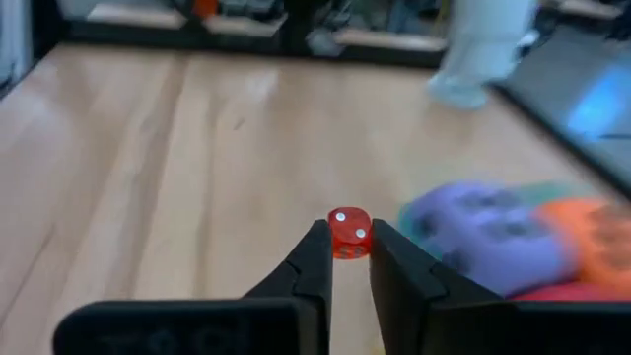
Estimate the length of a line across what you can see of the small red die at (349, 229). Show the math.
Real size ~ 1.7 cm
Edge pixels: (349, 207), (349, 259)
Apparent size = 259 - 207 = 52 px
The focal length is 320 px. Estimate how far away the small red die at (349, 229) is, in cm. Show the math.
Distance from the camera = focal length * real size / apparent size = 320 * 1.7 / 52 = 10.5 cm
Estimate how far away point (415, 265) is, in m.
0.071
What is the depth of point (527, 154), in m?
0.442
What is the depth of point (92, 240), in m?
0.241
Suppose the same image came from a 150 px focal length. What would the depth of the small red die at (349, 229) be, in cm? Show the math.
Distance from the camera = focal length * real size / apparent size = 150 * 1.7 / 52 = 4.9 cm
